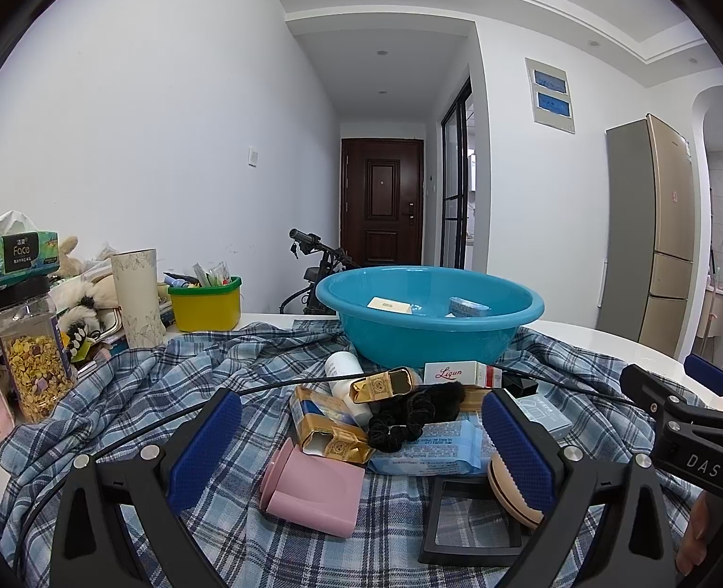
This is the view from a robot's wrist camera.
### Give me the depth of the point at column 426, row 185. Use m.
3.770

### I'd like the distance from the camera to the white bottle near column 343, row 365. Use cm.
30.1

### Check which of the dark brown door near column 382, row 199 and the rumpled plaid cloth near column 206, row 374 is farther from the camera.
dark brown door

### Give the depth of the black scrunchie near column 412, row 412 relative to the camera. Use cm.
20.0

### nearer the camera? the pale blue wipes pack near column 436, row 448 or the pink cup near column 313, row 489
pink cup

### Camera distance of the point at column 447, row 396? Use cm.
22.9

